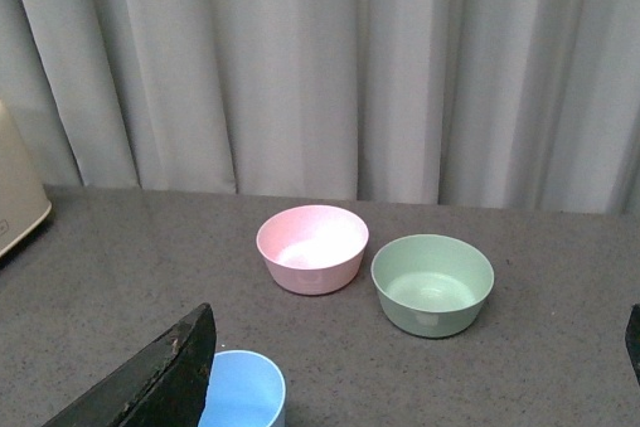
**Question:** Is the round pale green plastic bowl at (432, 280) less than 0.06 m wide from edge to edge?
A) Yes
B) No
**Answer:** B

**Question:** Which direction on screen, down or up, brings the round pale green plastic bowl at (432, 280) to the cream toaster?
A) up
B) down
**Answer:** A

**Question:** Relative to the round pink plastic bowl at (311, 246), tell me if the round pale green plastic bowl at (432, 280) is right or left in the image.
A) right
B) left
**Answer:** A

**Question:** If the cream toaster were picked up and set down at the round pale green plastic bowl at (432, 280), which way would it have moved across the image: left or right?
A) right
B) left
**Answer:** A

**Question:** Does the round pink plastic bowl at (311, 246) have a width above 0.16 m?
A) Yes
B) No
**Answer:** B

